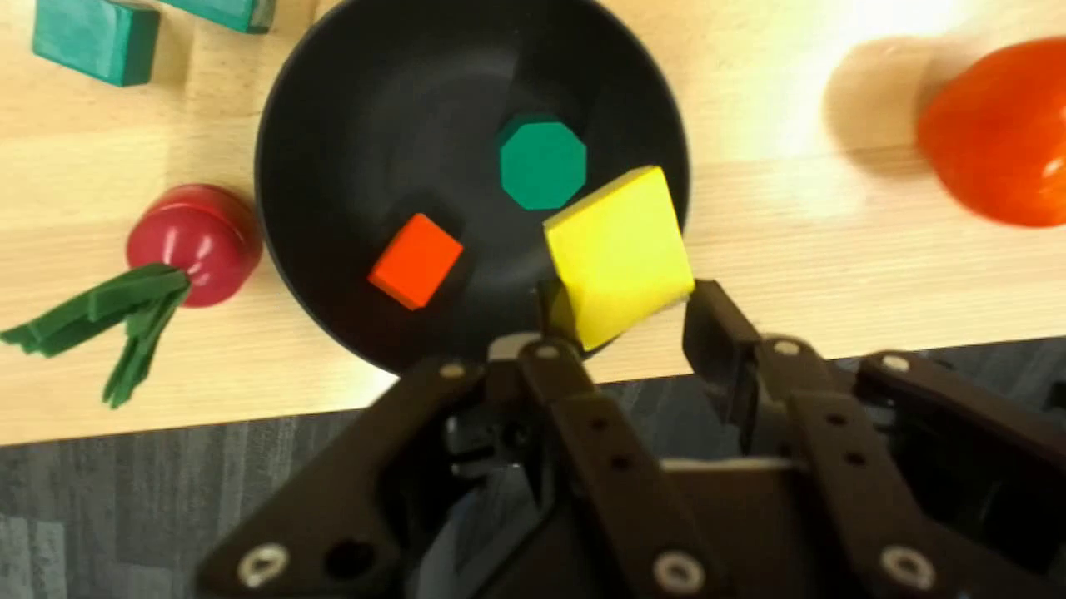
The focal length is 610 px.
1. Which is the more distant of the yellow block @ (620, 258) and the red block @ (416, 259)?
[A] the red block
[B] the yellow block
A
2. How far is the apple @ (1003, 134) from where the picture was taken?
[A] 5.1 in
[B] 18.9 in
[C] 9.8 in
C
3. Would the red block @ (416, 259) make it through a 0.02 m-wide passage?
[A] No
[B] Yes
A
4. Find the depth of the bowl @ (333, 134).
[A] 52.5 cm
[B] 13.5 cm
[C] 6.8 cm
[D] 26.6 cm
D
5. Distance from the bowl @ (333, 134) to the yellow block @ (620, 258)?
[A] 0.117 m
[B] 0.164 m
B
